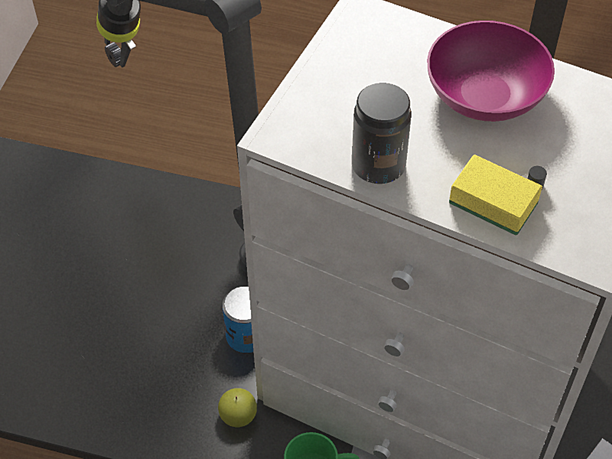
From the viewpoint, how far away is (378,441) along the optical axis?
182.0 centimetres

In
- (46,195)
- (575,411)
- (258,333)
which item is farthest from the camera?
(46,195)

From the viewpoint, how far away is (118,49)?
208.9 cm

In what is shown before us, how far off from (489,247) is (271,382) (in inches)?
24.93

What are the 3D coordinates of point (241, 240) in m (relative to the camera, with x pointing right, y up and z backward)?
(-0.122, -0.021, -2.139)

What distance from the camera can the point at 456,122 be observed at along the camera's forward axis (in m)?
1.425

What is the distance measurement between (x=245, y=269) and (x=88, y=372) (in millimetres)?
336

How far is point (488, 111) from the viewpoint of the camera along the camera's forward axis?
1.366m

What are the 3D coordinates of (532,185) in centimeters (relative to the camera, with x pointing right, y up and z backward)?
(26.4, 5.1, -132.4)

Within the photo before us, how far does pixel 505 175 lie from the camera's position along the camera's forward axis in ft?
4.371

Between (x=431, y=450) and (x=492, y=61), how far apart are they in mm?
628

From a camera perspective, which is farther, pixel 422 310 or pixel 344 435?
pixel 344 435

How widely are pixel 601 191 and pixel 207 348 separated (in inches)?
34.23

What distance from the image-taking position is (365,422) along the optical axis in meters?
1.792

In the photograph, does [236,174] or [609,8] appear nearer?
[236,174]

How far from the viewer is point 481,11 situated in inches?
139.48

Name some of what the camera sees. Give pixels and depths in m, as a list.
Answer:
- gear (113, 53): 2.087 m
- jar (381, 133): 1.287 m

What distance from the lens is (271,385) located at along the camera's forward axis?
6.074ft
